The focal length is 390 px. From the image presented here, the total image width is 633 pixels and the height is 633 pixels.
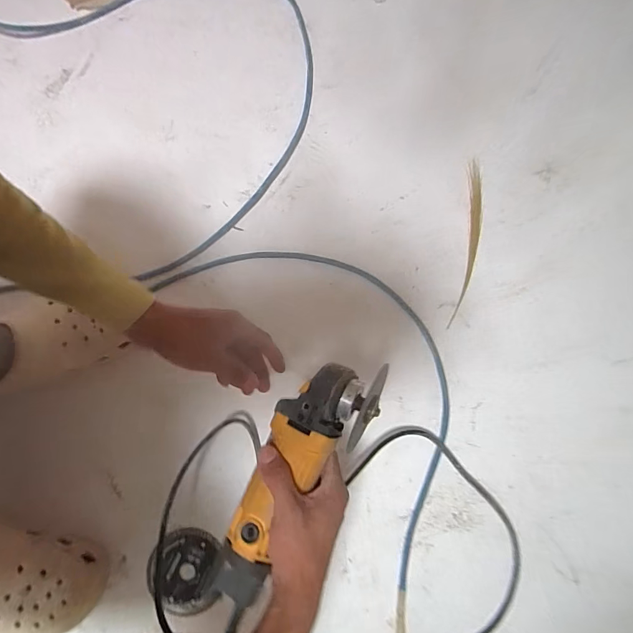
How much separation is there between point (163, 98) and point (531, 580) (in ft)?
2.775

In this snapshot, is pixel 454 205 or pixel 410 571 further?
pixel 454 205

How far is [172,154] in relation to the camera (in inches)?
22.94

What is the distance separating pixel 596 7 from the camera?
639mm

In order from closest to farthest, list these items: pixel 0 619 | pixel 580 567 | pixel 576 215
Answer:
pixel 0 619 < pixel 580 567 < pixel 576 215

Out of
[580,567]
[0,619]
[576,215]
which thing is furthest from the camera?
[576,215]

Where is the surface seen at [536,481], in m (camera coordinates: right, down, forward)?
(0.287, 0.215, 0.515)

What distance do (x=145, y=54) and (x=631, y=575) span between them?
1.003m

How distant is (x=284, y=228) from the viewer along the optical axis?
567mm

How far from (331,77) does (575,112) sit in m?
0.382

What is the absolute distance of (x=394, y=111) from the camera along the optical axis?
601 mm

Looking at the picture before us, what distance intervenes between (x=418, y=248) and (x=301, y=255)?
16.9 cm

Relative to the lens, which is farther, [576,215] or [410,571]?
[576,215]

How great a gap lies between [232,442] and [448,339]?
32.5cm

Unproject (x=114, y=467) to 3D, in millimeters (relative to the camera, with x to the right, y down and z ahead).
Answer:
(-262, 196, 511)

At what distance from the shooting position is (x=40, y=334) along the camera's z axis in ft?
1.581

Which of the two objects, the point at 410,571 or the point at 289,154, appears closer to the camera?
the point at 410,571

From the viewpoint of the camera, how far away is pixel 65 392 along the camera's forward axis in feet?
1.736

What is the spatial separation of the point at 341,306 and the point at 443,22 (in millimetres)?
494

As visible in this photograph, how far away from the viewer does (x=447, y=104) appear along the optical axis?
60.9 centimetres

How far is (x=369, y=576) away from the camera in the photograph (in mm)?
496

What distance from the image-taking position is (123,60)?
2.026ft

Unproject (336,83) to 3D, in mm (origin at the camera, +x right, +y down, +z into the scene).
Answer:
(31, -362, 612)
